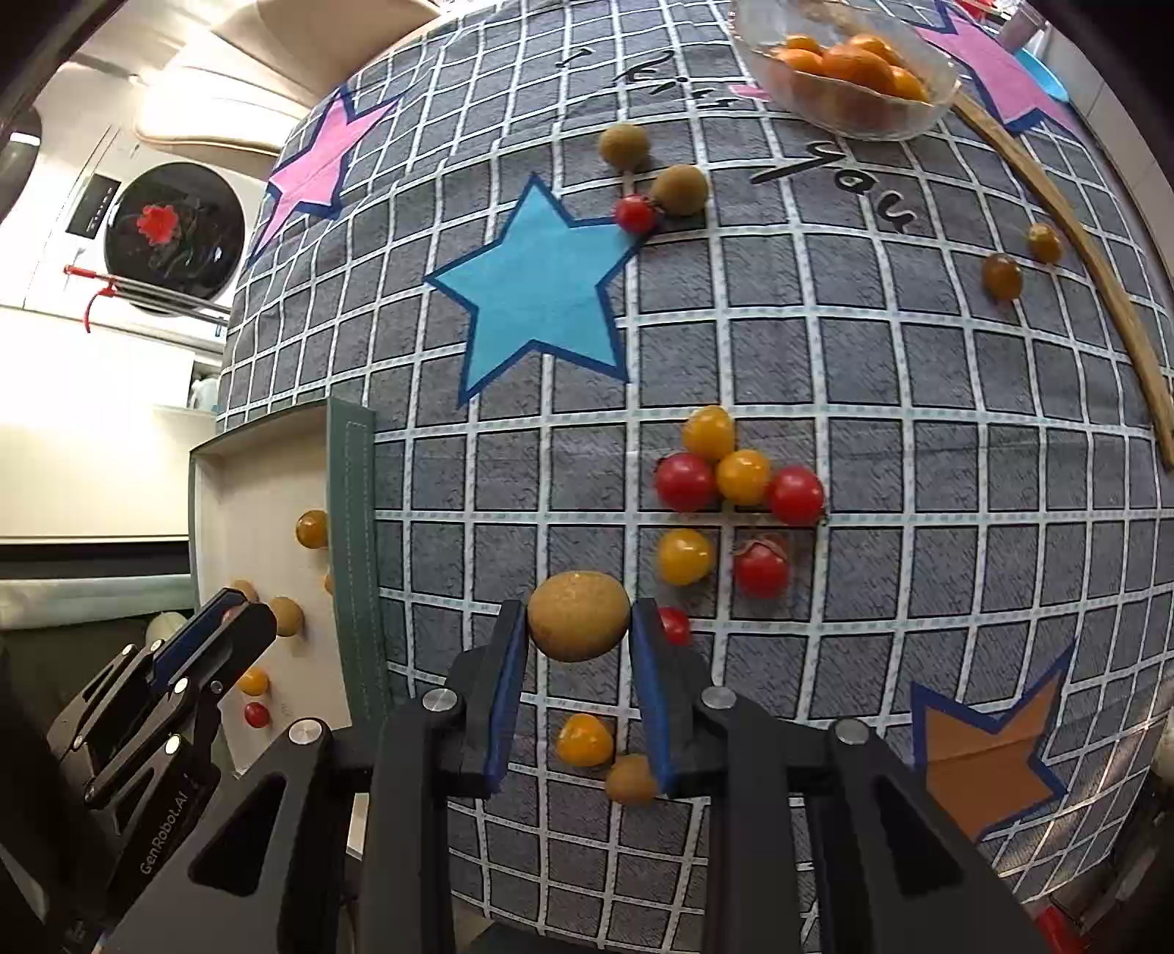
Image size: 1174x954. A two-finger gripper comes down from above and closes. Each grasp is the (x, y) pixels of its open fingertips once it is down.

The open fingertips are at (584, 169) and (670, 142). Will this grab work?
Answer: Yes

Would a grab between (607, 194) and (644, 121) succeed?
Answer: Yes

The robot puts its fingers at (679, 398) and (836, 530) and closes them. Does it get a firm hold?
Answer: Yes

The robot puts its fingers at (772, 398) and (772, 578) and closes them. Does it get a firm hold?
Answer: No

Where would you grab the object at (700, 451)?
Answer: [[632, 472], [847, 513]]

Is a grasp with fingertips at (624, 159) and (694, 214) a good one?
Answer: No

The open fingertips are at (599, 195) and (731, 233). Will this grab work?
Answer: Yes

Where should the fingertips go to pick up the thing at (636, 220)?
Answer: [[646, 181], [682, 238]]

